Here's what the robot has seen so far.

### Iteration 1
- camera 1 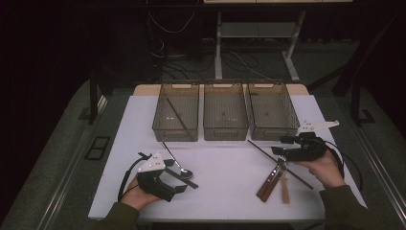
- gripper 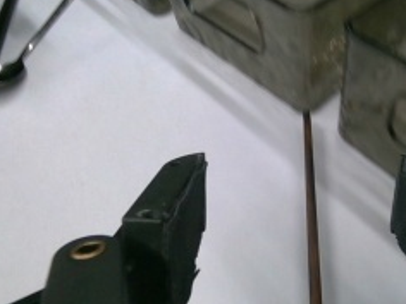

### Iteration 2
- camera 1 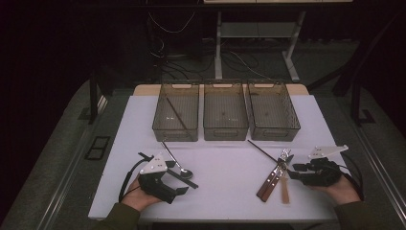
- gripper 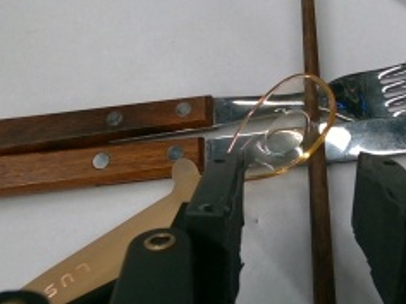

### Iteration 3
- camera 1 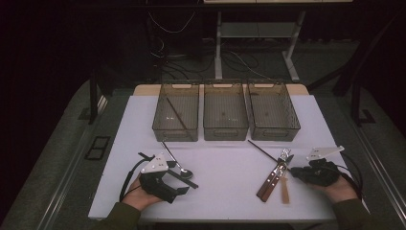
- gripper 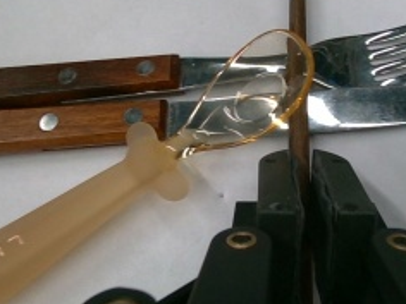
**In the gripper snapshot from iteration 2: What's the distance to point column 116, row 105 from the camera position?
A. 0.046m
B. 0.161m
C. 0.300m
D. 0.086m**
B. 0.161m

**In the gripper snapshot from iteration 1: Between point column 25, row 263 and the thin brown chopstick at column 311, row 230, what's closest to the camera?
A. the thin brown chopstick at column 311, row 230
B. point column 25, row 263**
A. the thin brown chopstick at column 311, row 230

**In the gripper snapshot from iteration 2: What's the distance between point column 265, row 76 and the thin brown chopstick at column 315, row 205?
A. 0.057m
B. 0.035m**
A. 0.057m

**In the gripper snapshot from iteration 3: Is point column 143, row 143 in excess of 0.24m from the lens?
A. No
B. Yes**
A. No

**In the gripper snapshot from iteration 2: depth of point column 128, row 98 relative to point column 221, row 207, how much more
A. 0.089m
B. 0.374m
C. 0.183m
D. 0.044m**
A. 0.089m

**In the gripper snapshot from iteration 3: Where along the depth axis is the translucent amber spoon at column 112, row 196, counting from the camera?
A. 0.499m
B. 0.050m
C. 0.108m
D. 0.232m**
C. 0.108m

